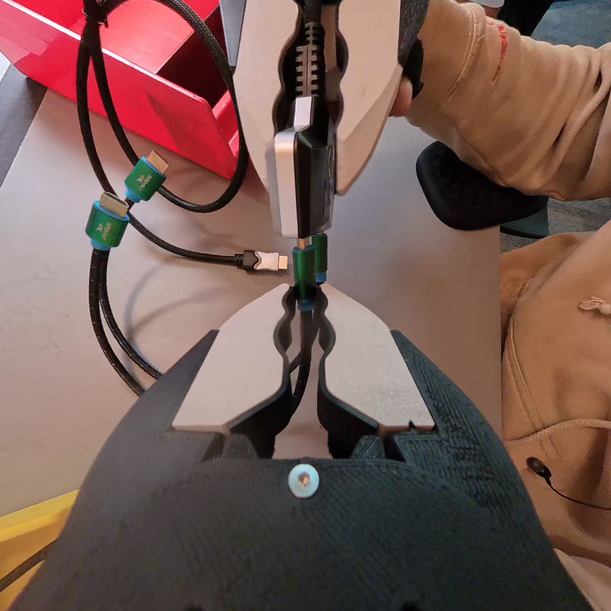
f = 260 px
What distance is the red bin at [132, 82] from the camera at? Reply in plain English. I'd say 211 mm.
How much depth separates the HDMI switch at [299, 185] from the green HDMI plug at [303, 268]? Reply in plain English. The green HDMI plug at [303, 268] is 23 mm farther back.
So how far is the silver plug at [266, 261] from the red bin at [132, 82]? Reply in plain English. Straight line: 180 mm.
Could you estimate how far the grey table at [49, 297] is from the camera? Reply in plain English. 247 mm from the camera.
